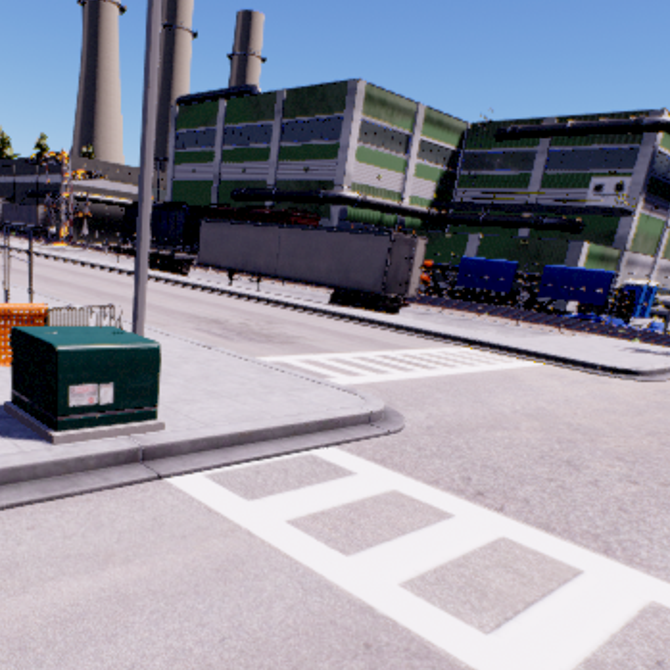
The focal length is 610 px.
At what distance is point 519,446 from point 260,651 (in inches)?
286

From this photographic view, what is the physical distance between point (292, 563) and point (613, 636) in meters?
2.60

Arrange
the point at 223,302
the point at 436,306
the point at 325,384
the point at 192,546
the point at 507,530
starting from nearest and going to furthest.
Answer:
1. the point at 192,546
2. the point at 507,530
3. the point at 325,384
4. the point at 223,302
5. the point at 436,306

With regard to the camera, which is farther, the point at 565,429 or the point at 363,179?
the point at 363,179

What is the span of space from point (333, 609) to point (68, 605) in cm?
201

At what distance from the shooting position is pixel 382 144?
55.3 m

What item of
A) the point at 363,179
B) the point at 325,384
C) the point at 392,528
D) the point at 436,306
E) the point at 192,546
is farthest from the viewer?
the point at 363,179

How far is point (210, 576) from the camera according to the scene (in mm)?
4701

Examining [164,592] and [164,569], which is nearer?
[164,592]

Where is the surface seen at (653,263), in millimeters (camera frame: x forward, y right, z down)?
(60540, 27307, -5472)

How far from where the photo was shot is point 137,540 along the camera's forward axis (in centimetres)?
509

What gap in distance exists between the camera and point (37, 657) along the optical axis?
3375 millimetres

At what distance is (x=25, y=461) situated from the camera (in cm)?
576

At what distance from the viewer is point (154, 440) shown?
700cm

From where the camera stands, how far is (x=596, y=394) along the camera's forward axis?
16267mm

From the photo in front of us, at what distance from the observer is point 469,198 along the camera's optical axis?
208 ft

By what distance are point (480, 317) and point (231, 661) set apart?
31.5 meters

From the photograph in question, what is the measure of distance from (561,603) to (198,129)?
6533cm

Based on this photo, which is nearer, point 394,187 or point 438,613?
point 438,613

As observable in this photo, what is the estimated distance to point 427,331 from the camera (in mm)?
23989

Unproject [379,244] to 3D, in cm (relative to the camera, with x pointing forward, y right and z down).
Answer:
(3017, 182, -392)

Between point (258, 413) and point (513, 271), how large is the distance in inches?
1419

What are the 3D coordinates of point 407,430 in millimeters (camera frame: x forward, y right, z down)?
(10235, 1154, 1618)
